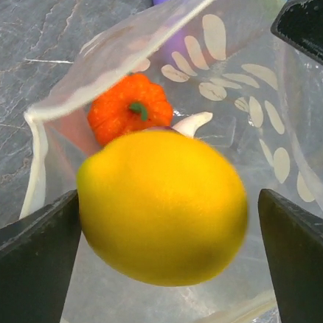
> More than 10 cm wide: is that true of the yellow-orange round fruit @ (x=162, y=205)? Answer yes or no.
no
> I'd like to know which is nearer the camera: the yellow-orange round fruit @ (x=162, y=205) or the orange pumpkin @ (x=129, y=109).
Of the yellow-orange round fruit @ (x=162, y=205) and the orange pumpkin @ (x=129, y=109), the lower depth value goes to the yellow-orange round fruit.
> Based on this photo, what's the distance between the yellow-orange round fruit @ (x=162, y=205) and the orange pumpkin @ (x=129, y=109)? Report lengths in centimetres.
From the yellow-orange round fruit @ (x=162, y=205) to the orange pumpkin @ (x=129, y=109) it is 18.8 cm.
